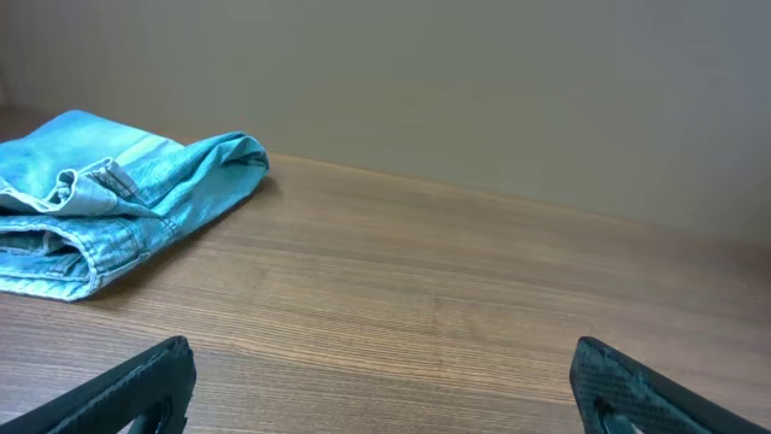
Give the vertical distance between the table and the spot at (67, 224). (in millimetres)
roughly 56 mm

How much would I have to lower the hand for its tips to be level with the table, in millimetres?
roughly 172 mm

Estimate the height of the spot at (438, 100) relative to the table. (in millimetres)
roughly 127 mm

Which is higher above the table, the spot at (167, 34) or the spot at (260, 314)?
the spot at (167, 34)

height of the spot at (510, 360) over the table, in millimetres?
roughly 0 mm

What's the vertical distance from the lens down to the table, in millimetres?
roughly 248 mm

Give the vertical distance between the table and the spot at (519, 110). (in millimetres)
roughly 138 mm

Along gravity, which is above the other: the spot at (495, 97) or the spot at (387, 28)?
the spot at (387, 28)

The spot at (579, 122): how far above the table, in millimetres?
roughly 140 mm

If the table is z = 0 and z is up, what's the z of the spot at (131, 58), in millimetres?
roughly 98 mm

